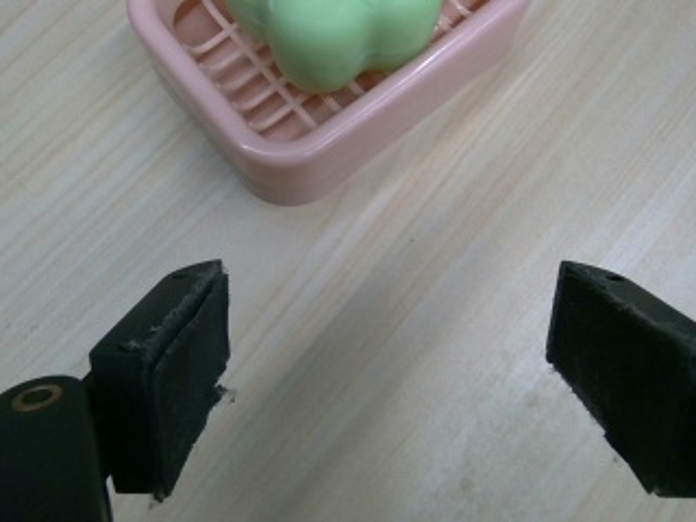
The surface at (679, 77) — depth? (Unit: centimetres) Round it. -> around 18 centimetres
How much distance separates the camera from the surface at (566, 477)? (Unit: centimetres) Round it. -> around 16 centimetres
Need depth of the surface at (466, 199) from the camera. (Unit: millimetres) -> around 170 millimetres
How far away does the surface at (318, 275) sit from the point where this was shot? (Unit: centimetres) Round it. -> around 16 centimetres
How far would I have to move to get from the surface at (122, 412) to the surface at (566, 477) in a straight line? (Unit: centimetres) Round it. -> around 15 centimetres
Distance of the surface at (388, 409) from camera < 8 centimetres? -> no
